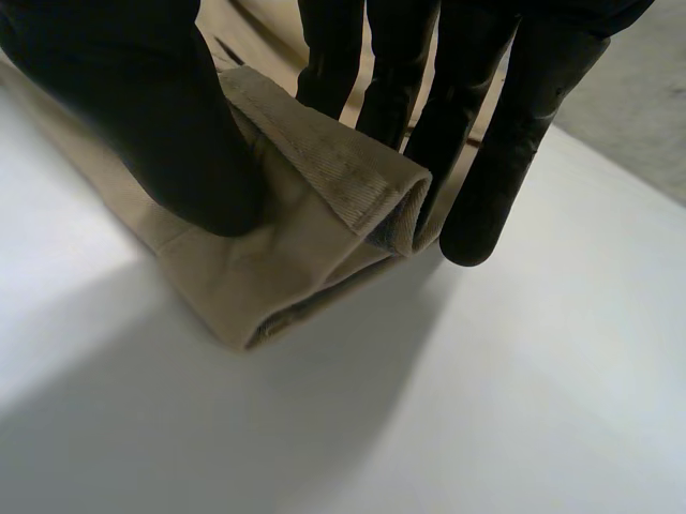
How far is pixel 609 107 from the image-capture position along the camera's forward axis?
22.49 inches

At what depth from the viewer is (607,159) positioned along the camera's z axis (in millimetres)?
584

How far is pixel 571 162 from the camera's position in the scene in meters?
0.495

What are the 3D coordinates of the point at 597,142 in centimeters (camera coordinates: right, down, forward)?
(36.7, -15.7, 59.4)

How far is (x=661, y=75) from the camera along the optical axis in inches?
20.94

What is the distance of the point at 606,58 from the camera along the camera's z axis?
1.811 ft

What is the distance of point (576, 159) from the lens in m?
0.515

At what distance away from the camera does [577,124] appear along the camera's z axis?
597 mm

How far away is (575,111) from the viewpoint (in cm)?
59.2

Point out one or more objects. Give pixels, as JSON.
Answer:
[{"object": "worktop", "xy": [482, 407]}, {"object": "shorts", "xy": [323, 205]}]
